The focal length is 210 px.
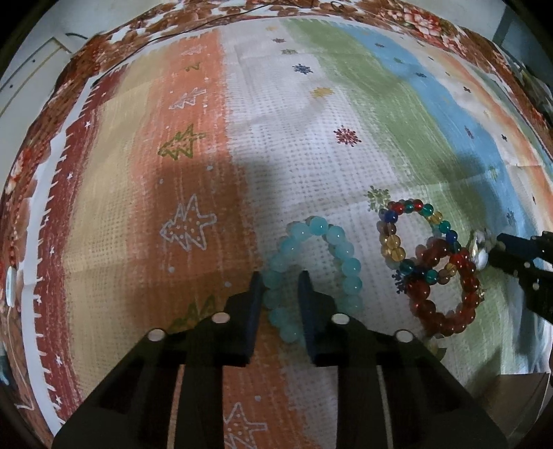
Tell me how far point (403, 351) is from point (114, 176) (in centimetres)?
23.0

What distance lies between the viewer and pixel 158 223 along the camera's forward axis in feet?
0.42

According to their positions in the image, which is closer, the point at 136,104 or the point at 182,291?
the point at 182,291

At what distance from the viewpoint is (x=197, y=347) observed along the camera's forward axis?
6.1 centimetres

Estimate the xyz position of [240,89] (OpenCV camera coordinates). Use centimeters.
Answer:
(-3.9, -13.7, 17.4)

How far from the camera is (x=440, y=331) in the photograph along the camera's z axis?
0.315 ft

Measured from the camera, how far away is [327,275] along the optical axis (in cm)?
11.8

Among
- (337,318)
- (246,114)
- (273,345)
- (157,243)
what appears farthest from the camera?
(246,114)

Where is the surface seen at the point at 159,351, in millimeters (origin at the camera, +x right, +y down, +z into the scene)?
(-42, 43, 57)

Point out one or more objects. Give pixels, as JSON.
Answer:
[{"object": "multicoloured bead bracelet", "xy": [411, 235]}, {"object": "dark red bead bracelet", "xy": [446, 294]}, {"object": "light blue bead bracelet", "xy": [319, 272]}, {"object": "floral bedspread", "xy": [241, 10]}]

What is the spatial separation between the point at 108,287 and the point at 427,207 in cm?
24.2

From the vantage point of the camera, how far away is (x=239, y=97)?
169 millimetres

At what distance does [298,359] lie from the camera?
100mm

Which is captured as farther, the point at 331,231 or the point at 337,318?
the point at 331,231

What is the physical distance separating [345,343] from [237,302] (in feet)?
0.16

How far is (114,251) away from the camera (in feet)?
0.39

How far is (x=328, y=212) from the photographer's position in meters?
0.13

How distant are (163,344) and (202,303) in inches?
1.99
